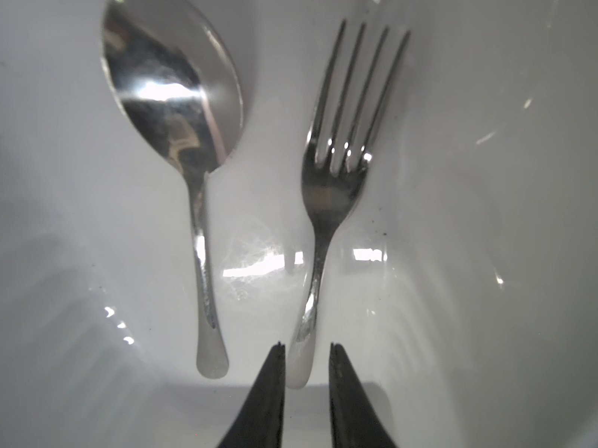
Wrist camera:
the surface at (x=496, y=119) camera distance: 0.075 metres.
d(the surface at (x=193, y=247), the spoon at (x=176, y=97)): 0.056 metres.
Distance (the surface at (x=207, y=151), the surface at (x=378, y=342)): 0.118 metres.
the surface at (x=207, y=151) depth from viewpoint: 0.084 metres.
